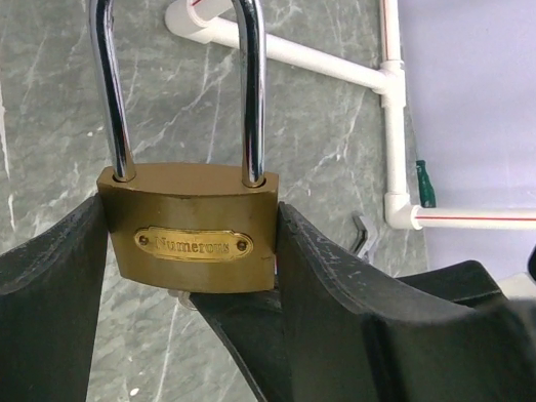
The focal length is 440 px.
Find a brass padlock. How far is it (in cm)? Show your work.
Pixel: (189, 209)
Endpoints: (106, 115), (264, 107)
Size in pixels = √((264 − 106)² + (115 − 107)²) = 158 px
Physical size ≈ 4.4 cm
Distance = focal length × physical size ÷ size in pixels = 440 × 4.4 ÷ 158 = 12.3 cm
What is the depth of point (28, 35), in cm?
35.5
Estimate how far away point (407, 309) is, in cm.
6.4
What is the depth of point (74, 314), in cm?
10.2
